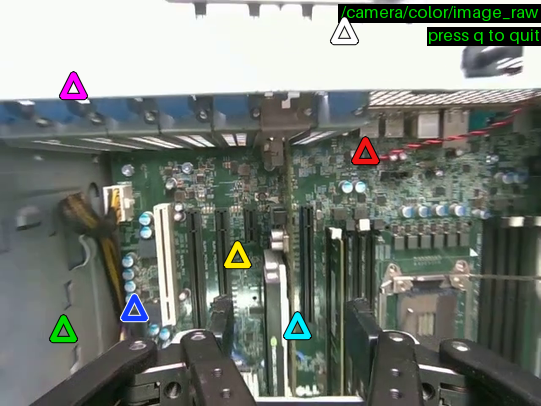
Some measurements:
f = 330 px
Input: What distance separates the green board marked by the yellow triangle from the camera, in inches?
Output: 9.7 inches
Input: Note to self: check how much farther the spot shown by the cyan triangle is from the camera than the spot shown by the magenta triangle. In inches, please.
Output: 6.7 inches
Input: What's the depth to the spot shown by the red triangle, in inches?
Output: 9.6 inches
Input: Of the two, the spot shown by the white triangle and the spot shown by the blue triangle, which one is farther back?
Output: the spot shown by the blue triangle
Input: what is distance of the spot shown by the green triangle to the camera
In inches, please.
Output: 7.0 inches
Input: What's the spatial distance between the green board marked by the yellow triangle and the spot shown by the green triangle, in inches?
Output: 4.5 inches
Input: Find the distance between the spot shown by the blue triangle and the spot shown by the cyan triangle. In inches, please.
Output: 4.8 inches
